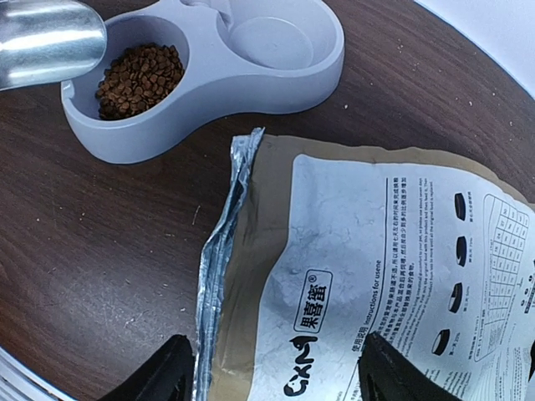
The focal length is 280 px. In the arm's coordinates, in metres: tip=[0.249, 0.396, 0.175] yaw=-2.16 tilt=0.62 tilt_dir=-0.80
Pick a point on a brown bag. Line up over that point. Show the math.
Brown bag: pixel (351, 276)
Going straight down, the gripper lands at: (262, 320)
Gap right in the image ~ 0.048 m
Gap up in the image ~ 0.021 m
Image right, in the arm's axes = (cos(yaw), sin(yaw)) = (cos(-2.16), sin(-2.16)) = (-0.556, -0.831)
Image up, in the arm's axes = (-sin(yaw), cos(yaw)) = (0.831, -0.556)
Move = gap right * image right + gap up * image up = 0.048 * (-0.556, -0.831) + 0.021 * (0.831, -0.556) = (-0.009, -0.052) m
Target = tip + move = (0.249, 0.396) + (-0.009, -0.052) = (0.240, 0.344) m
Distance to move = sqrt((-0.009)**2 + (-0.052)**2) = 0.053 m
Already lined up (within 0.02 m)? 0.053 >= 0.02, so no
